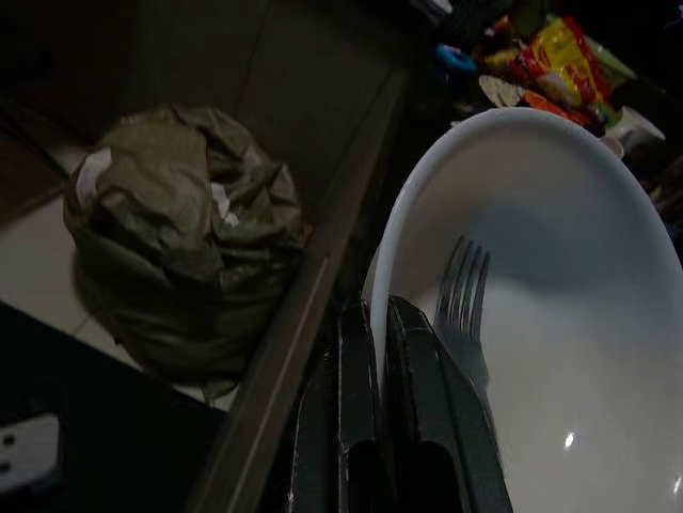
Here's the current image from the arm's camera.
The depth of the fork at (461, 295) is 14.0 cm.
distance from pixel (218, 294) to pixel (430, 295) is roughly 75.4 cm
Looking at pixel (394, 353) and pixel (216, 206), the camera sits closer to pixel (394, 353).
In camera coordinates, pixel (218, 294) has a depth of 83.4 cm.
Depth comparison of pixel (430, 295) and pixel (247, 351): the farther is pixel (247, 351).
